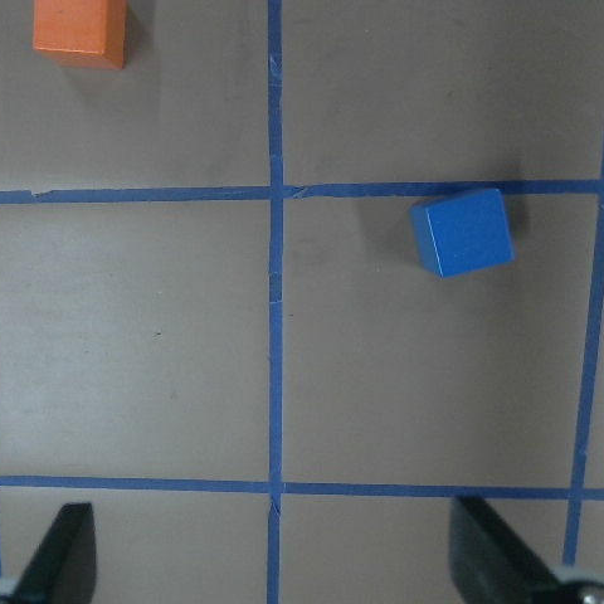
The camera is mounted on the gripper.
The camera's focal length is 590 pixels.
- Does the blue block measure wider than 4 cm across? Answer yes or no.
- yes
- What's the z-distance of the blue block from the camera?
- 38.7 cm
